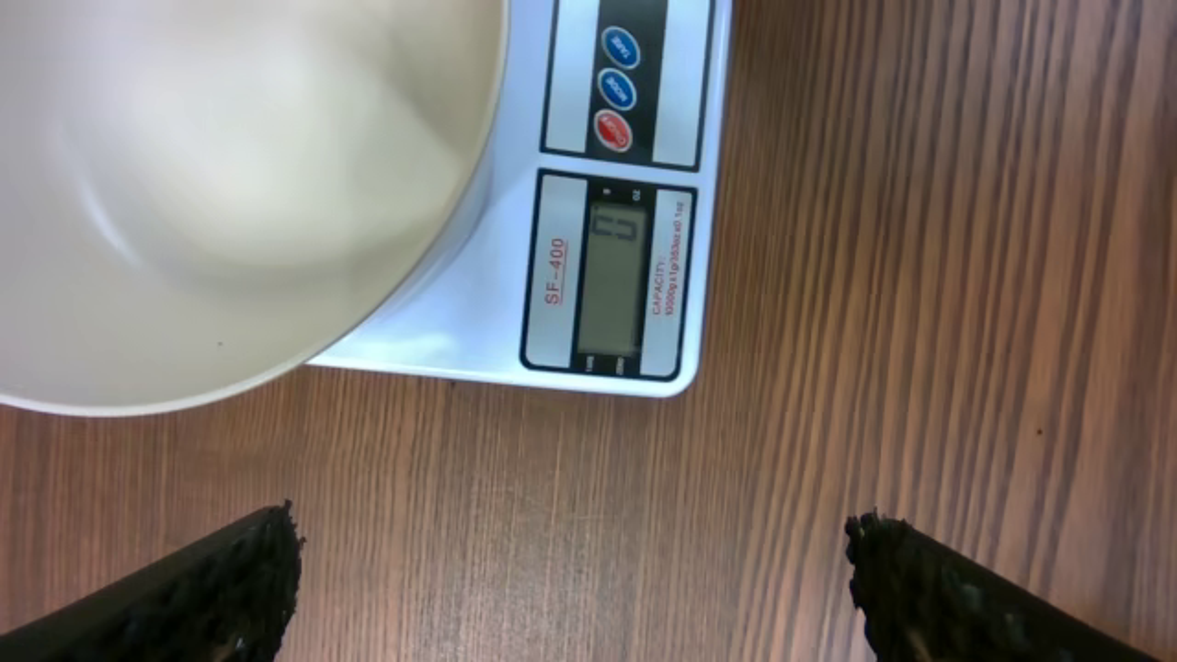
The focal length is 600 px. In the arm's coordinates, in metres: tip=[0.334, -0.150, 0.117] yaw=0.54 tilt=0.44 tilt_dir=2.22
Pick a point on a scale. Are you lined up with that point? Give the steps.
Scale: at (561, 306)
Where the gripper would land: (605, 419)
Offset right in the picture ≈ -0.015 m
Offset up in the picture ≈ 0.041 m
Picture right, in the arm's axes = (cos(yaw), sin(yaw)) = (cos(0.54), sin(0.54)) = (0.858, 0.514)
Picture up, in the arm's axes = (-sin(yaw), cos(yaw)) = (-0.514, 0.858)
Move = offset right × picture right + offset up × picture up = -0.015 × (0.858, 0.514) + 0.041 × (-0.514, 0.858) = (-0.034, 0.027) m
New position = tip + move = (0.334, -0.150) + (-0.034, 0.027) = (0.300, -0.123) m
Length of the move = √((-0.034)² + 0.027²) = 0.043 m
Lined up (within 0.02 m)? 0.043 ≥ 0.02, so no
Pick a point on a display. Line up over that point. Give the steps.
Display: at (611, 306)
Where the gripper would land: (605, 419)
Offset right in the picture ≈ 0.002 m
Offset up in the picture ≈ 0.041 m
Picture right, in the arm's axes = (cos(yaw), sin(yaw)) = (cos(0.54), sin(0.54)) = (0.858, 0.514)
Picture up, in the arm's axes = (-sin(yaw), cos(yaw)) = (-0.514, 0.858)
Move = offset right × picture right + offset up × picture up = 0.002 × (0.858, 0.514) + 0.041 × (-0.514, 0.858) = (-0.019, 0.036) m
New position = tip + move = (0.334, -0.150) + (-0.019, 0.036) = (0.315, -0.114) m
Length of the move = √((-0.019)² + 0.036²) = 0.041 m
Lined up before the move (within 0.02 m)? 0.041 ≥ 0.02, so no
